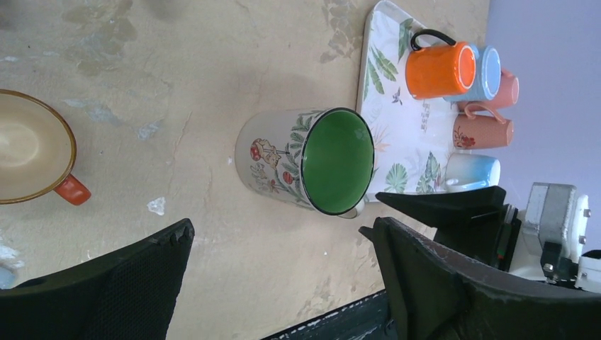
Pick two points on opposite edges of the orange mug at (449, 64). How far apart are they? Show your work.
Physical span ≈ 11.1 cm
Edge pixels: (406, 64), (475, 64)
Span in pixels = 475 - 406 = 69 px
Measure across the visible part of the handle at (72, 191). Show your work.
Physical span ≈ 1.8 cm
Edge pixels: (63, 182), (83, 202)
Span in pixels = sqrt((83 - 63)^2 + (202 - 182)^2) = 28 px
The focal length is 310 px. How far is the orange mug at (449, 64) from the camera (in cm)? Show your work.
Depth = focal length * physical span / span in pixels = 310 * 11.1 / 69 = 49.9 cm
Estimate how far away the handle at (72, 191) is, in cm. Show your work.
Depth = focal length * physical span / span in pixels = 310 * 1.8 / 28 = 19.9 cm
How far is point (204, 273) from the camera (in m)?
0.32
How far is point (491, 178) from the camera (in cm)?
63.3
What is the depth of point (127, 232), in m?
0.27
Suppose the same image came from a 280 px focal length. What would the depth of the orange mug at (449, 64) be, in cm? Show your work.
Depth = focal length * physical span / span in pixels = 280 * 11.1 / 69 = 45.0 cm
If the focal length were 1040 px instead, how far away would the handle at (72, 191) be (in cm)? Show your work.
Depth = focal length * physical span / span in pixels = 1040 * 1.8 / 28 = 66.9 cm
